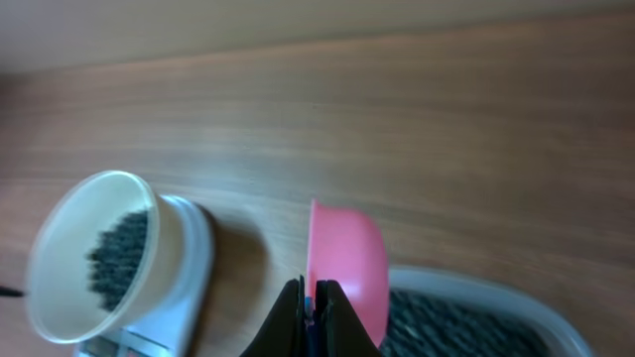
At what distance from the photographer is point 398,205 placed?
0.320m

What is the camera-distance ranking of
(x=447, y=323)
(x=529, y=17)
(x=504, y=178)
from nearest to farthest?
(x=447, y=323) < (x=504, y=178) < (x=529, y=17)

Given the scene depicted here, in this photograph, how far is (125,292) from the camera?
0.345 m

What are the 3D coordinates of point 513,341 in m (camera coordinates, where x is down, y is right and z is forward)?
(0.116, 0.141, 0.225)

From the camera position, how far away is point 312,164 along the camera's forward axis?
375mm

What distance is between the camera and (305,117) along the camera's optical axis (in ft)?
1.324

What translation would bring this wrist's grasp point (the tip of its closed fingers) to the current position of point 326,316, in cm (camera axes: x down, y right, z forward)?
(-0.4, 0.3, -2.5)

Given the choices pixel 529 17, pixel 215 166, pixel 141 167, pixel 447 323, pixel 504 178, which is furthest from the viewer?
pixel 141 167

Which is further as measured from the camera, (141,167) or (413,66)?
(141,167)

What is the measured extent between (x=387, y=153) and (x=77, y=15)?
557 mm

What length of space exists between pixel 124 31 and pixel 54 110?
0.273 meters

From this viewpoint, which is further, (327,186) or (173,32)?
(173,32)

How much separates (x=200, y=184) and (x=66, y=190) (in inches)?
11.39

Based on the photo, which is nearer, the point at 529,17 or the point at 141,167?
the point at 529,17

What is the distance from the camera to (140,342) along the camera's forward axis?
35.1 centimetres

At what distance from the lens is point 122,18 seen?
0.507 m

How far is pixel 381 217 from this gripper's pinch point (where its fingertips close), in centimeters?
23.7

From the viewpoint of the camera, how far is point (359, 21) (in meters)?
0.412

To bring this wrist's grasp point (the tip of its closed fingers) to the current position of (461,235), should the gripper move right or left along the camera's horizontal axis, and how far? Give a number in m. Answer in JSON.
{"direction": "right", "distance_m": 0.133}

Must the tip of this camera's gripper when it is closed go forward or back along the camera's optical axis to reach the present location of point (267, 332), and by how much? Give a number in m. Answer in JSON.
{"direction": "back", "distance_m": 0.032}

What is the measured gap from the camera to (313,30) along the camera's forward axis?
1.450ft

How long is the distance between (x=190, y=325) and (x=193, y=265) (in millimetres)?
65

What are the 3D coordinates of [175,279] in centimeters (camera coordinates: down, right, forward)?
(10.6, -14.5, 33.4)

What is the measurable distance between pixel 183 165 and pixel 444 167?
0.344 meters

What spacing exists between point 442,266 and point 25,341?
563mm

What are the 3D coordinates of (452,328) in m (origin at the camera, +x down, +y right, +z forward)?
(0.114, 0.104, 0.240)

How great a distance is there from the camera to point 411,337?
0.792 ft
